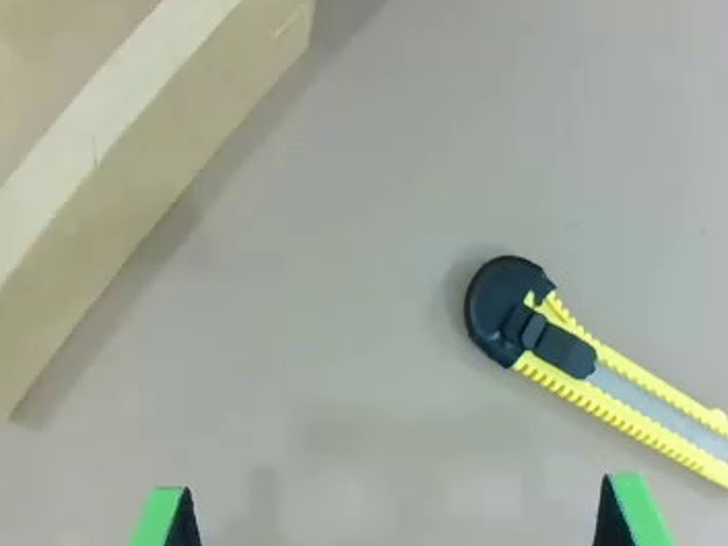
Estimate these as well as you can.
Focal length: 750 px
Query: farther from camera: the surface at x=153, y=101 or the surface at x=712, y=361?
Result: surface at x=712, y=361
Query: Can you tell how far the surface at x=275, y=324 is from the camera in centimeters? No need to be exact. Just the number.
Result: 26
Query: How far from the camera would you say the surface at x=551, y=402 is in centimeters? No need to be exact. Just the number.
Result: 27
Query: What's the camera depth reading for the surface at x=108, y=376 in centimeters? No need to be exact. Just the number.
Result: 25
